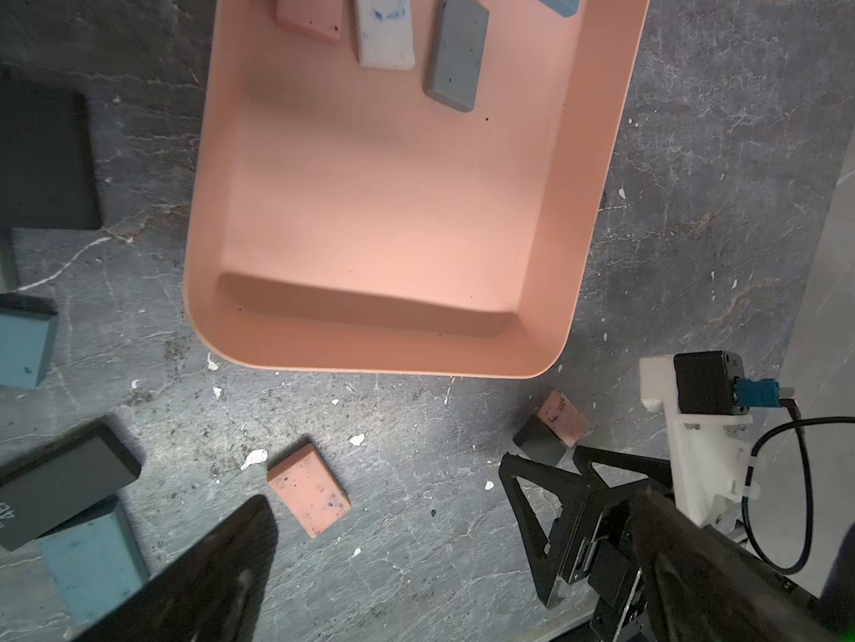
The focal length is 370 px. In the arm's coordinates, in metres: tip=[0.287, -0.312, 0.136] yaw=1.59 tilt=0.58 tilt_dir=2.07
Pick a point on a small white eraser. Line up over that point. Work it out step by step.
Small white eraser: pixel (396, 28)
Spot straight below the gripper: (342, 371)
Error right in the picture ≈ 0.029 m
Error up in the picture ≈ 0.151 m
Picture right, in the arm's axes = (cos(yaw), sin(yaw)) = (cos(1.59), sin(1.59)) = (-0.019, 1.000)
Picture up, in the arm's axes = (-sin(yaw), cos(yaw)) = (-1.000, -0.019)
Move = error right × picture right + error up × picture up = 0.029 × (-0.019, 1.000) + 0.151 × (-1.000, -0.019) = (-0.152, 0.026) m
Target = tip + move = (0.287, -0.312) + (-0.152, 0.026) = (0.135, -0.286) m
Distance to move = √((-0.152)² + 0.026²) = 0.154 m
Lined up before moving (within 0.02 m)? 0.154 ≥ 0.02, so no
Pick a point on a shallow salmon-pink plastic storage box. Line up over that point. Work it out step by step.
Shallow salmon-pink plastic storage box: pixel (392, 221)
Spot straight below the gripper: (342, 371)
Error right in the picture ≈ 0.029 m
Error up in the picture ≈ 0.073 m
Picture right, in the arm's axes = (cos(yaw), sin(yaw)) = (cos(1.59), sin(1.59)) = (-0.019, 1.000)
Picture up, in the arm's axes = (-sin(yaw), cos(yaw)) = (-1.000, -0.019)
Move = error right × picture right + error up × picture up = 0.029 × (-0.019, 1.000) + 0.073 × (-1.000, -0.019) = (-0.074, 0.028) m
Target = tip + move = (0.287, -0.312) + (-0.074, 0.028) = (0.213, -0.284) m
Distance to move = √((-0.074)² + 0.028²) = 0.079 m
Lined up before moving (within 0.02 m)? 0.079 ≥ 0.02, so no
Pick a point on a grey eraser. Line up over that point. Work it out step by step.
Grey eraser: pixel (458, 91)
Spot straight below the gripper: (342, 371)
Error right in the picture ≈ 0.060 m
Error up in the picture ≈ 0.132 m
Picture right, in the arm's axes = (cos(yaw), sin(yaw)) = (cos(1.59), sin(1.59)) = (-0.019, 1.000)
Picture up, in the arm's axes = (-sin(yaw), cos(yaw)) = (-1.000, -0.019)
Move = error right × picture right + error up × picture up = 0.060 × (-0.019, 1.000) + 0.132 × (-1.000, -0.019) = (-0.133, 0.057) m
Target = tip + move = (0.287, -0.312) + (-0.133, 0.057) = (0.154, -0.255) m
Distance to move = √((-0.133)² + 0.057²) = 0.145 m
Lined up before moving (within 0.02 m)? 0.145 ≥ 0.02, so no
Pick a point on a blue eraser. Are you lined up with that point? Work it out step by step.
Blue eraser: pixel (91, 553)
Spot straight below the gripper: (342, 371)
Error right in the picture ≈ -0.107 m
Error up in the picture ≈ -0.054 m
Picture right, in the arm's axes = (cos(yaw), sin(yaw)) = (cos(1.59), sin(1.59)) = (-0.019, 1.000)
Picture up, in the arm's axes = (-sin(yaw), cos(yaw)) = (-1.000, -0.019)
Move = error right × picture right + error up × picture up = -0.107 × (-0.019, 1.000) + (-0.054) × (-1.000, -0.019) = (0.056, -0.106) m
Target = tip + move = (0.287, -0.312) + (0.056, -0.106) = (0.343, -0.418) m
Distance to move = √(0.056² + (-0.106)²) = 0.120 m
Lined up (within 0.02 m)? 0.120 ≥ 0.02, so no
